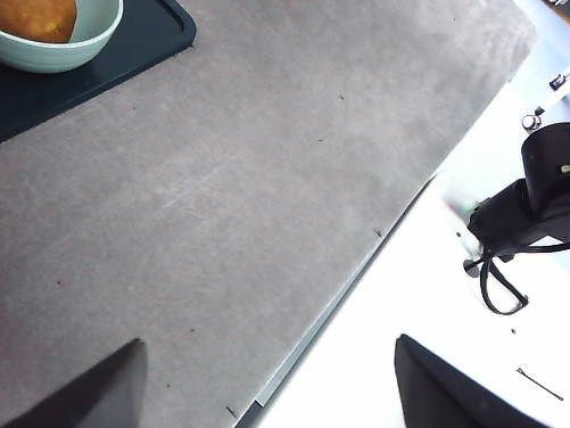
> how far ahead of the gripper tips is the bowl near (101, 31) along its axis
0.32 m
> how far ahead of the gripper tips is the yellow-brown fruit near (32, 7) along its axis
0.29 m
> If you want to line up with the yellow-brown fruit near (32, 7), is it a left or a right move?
Left
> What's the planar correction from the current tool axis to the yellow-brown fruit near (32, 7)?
0.17 m to the left and 0.09 m up
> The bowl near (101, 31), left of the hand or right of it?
Left
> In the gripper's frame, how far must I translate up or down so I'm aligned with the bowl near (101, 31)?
0.07 m up
